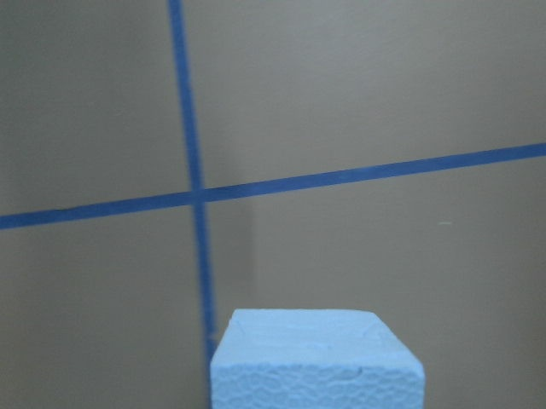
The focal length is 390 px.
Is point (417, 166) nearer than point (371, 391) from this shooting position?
No

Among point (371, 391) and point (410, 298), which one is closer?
point (371, 391)

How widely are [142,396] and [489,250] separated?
0.274 meters

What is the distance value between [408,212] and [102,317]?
9.22 inches

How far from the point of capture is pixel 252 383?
0.355ft

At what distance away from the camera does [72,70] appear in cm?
28.8

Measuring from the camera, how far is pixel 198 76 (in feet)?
0.953

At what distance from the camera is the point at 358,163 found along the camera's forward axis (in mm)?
291

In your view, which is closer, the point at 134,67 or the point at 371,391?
the point at 371,391

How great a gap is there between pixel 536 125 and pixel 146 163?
0.959 feet

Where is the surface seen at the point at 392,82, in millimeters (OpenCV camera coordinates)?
(89, -90, 294)

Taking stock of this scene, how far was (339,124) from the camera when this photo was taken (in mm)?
292

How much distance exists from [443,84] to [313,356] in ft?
0.832

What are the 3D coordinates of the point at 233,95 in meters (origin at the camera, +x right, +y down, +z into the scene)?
(-0.029, -0.079, 0.291)

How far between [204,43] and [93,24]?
83 mm

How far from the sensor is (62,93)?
288 mm

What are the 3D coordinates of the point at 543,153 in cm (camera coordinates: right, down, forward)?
(20.3, -3.7, 29.6)

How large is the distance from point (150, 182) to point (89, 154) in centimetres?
4.9

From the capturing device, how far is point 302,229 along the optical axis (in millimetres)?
288

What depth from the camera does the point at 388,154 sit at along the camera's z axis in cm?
29.2

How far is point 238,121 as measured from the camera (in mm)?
290
